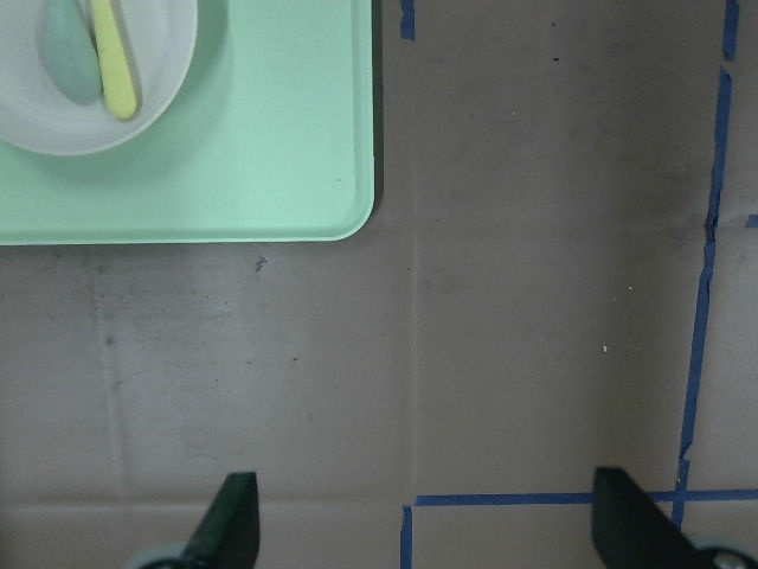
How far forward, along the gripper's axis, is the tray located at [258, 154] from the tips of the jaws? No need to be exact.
Looks like 26 centimetres.
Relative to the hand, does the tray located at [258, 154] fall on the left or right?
Left, that's it.
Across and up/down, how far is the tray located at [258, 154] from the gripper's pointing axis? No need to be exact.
Move the gripper 11 centimetres to the left and 13 centimetres up.
